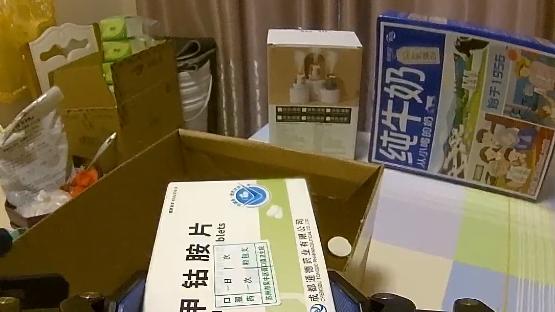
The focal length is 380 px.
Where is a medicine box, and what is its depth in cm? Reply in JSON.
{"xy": [237, 267], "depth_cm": 12.0}
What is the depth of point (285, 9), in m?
1.38
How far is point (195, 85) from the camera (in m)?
1.45
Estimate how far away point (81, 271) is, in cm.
29.3
